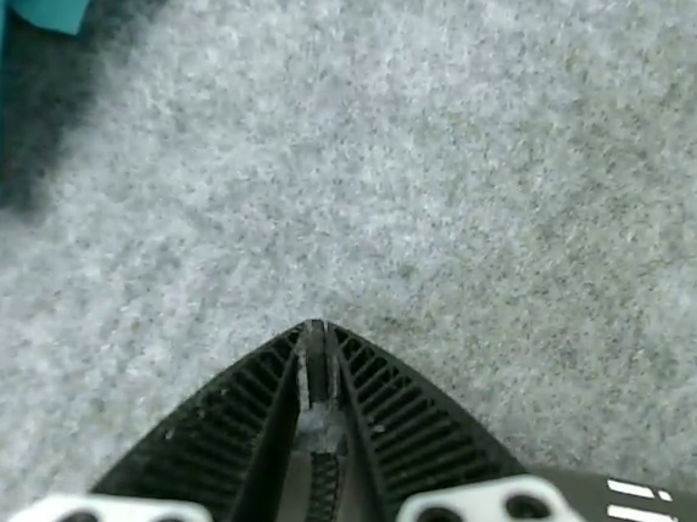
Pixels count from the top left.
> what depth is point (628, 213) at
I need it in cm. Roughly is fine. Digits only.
14
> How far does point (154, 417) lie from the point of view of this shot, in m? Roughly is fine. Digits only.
0.13
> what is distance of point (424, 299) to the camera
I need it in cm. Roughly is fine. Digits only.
14
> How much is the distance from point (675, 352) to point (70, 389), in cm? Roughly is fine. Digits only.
15
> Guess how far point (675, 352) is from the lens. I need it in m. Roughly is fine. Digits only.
0.15
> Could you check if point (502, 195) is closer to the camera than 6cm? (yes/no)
No.
